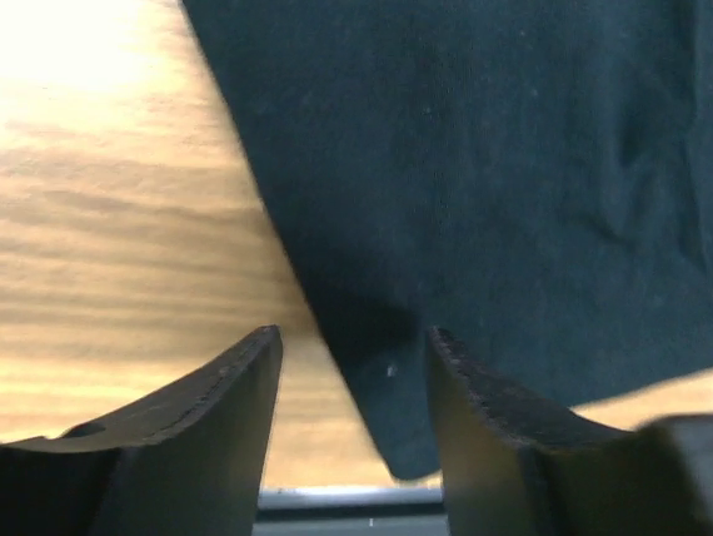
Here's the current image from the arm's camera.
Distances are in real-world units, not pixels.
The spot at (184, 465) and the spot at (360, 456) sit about 12.4 cm from each other.
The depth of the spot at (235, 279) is 14.5 cm.
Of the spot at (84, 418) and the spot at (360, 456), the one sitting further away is the spot at (360, 456).
